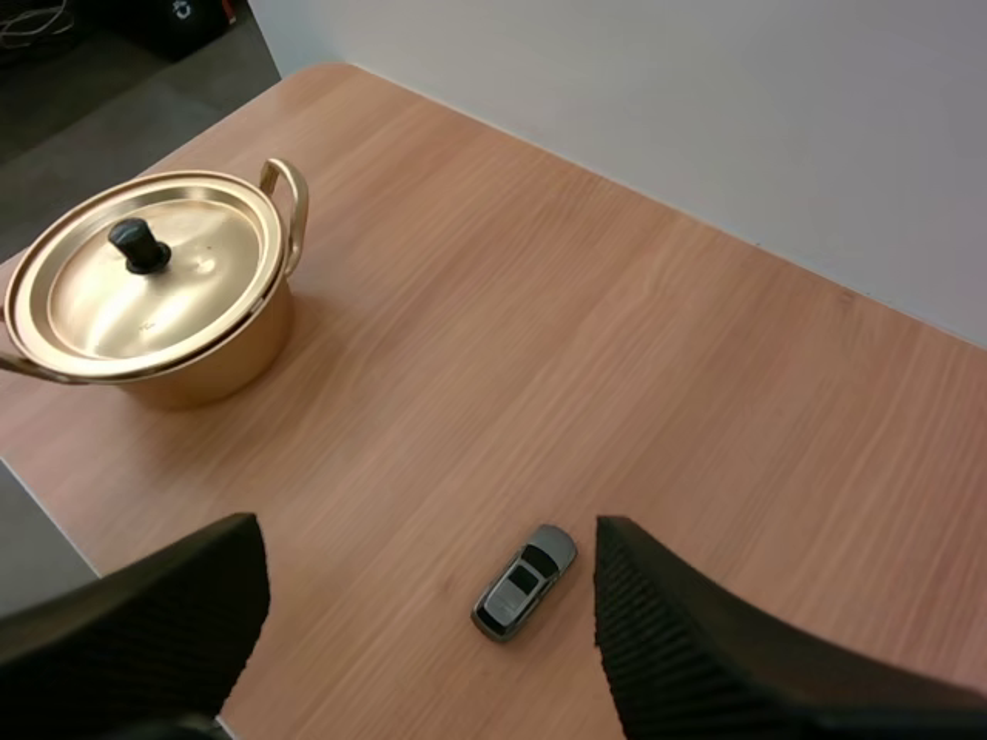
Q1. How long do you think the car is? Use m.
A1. 0.067m

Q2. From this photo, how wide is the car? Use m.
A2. 0.023m

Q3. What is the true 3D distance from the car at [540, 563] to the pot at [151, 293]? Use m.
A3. 0.282m

